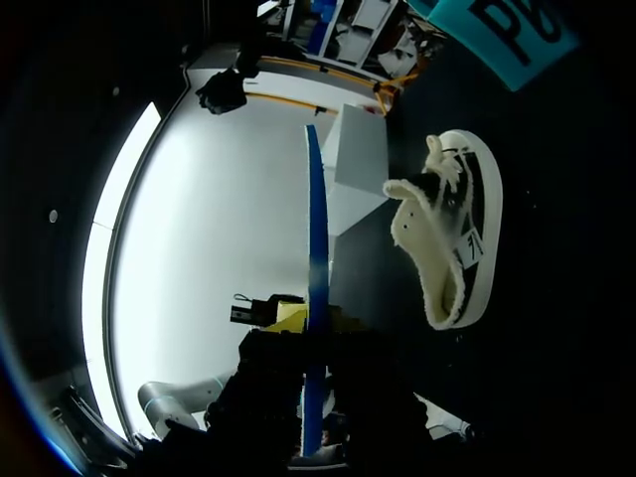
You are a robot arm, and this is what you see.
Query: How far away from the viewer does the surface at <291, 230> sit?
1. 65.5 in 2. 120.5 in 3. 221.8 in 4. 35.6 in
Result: 1. 65.5 in
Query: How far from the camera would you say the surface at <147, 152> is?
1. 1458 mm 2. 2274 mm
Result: 1. 1458 mm
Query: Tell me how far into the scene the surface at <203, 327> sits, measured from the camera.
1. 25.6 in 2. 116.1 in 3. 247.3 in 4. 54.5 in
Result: 4. 54.5 in
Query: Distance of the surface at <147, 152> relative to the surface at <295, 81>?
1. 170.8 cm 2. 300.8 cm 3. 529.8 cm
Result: 1. 170.8 cm
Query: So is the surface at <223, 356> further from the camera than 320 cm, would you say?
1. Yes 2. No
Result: 2. No
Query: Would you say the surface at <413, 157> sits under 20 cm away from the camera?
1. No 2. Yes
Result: 1. No
